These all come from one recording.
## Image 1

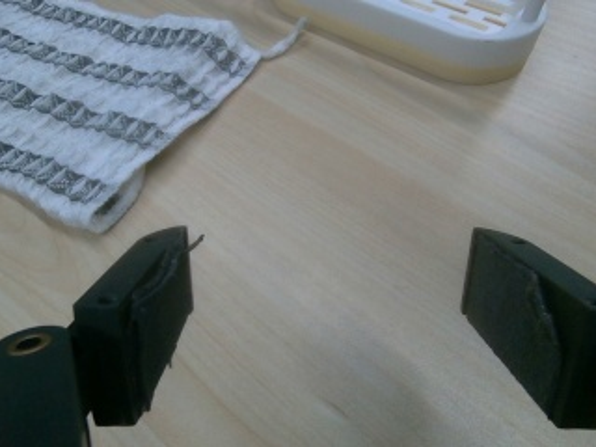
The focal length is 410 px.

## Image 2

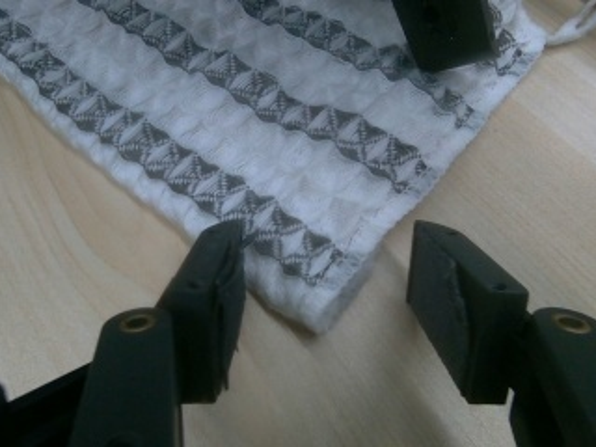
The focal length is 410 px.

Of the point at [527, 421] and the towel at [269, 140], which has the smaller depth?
The point at [527, 421].
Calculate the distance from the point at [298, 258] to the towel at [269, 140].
34 mm.
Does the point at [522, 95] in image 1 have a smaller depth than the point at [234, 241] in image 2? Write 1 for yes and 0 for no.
0
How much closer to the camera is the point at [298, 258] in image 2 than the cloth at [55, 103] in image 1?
118 mm.
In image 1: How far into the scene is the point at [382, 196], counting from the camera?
172 mm.
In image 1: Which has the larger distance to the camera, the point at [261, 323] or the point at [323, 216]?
The point at [323, 216].
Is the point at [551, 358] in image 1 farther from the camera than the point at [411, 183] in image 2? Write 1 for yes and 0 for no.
0
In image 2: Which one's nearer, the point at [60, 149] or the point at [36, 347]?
The point at [36, 347].
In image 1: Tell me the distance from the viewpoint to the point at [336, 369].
134 mm.
